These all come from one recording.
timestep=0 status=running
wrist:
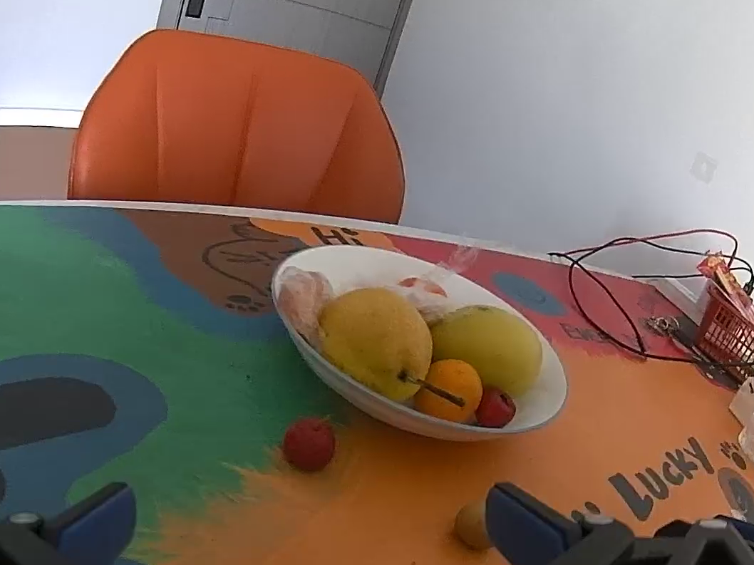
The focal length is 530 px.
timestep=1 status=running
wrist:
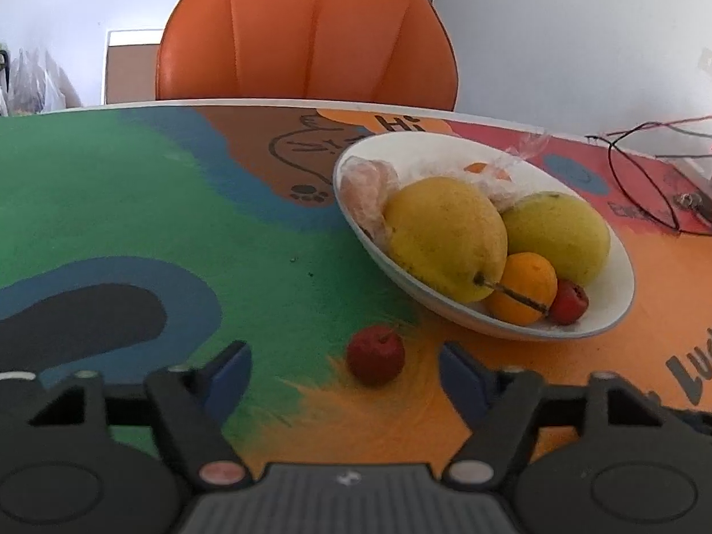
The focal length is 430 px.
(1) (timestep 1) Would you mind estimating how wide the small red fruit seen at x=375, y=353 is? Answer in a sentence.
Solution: From the image, the width of the small red fruit seen at x=375, y=353 is estimated at 1.0 inches.
